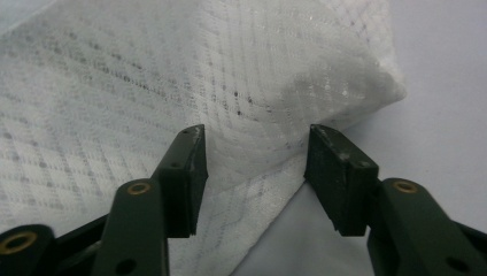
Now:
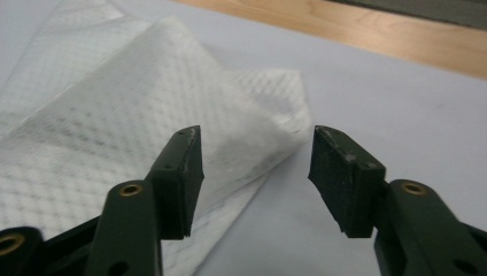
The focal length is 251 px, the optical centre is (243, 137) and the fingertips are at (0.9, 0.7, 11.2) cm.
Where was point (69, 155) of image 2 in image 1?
[81, 90]
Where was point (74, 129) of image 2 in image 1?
[88, 52]
